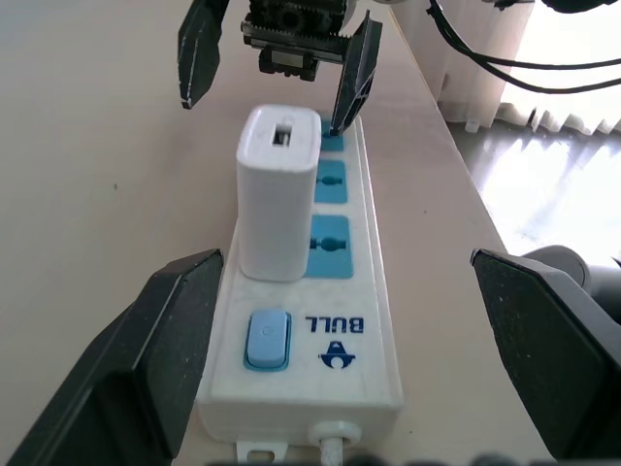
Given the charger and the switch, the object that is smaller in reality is the switch.
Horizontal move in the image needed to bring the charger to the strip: right.
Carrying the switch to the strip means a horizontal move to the right in the frame.
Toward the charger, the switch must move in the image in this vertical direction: up.
